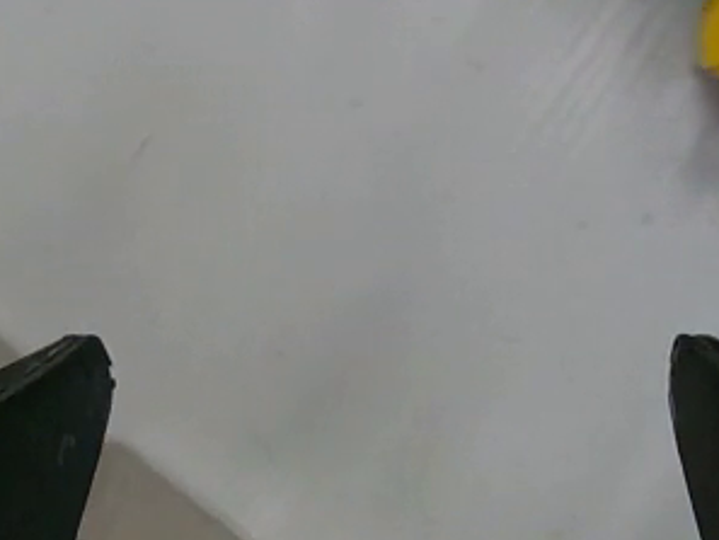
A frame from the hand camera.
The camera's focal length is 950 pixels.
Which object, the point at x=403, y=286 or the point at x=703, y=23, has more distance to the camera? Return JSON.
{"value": "point at x=403, y=286"}
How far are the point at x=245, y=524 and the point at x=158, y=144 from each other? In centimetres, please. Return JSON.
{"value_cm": 13.7}
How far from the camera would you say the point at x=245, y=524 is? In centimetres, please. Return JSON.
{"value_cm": 33.5}
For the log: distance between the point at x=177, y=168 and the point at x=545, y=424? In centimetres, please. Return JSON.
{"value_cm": 15.5}
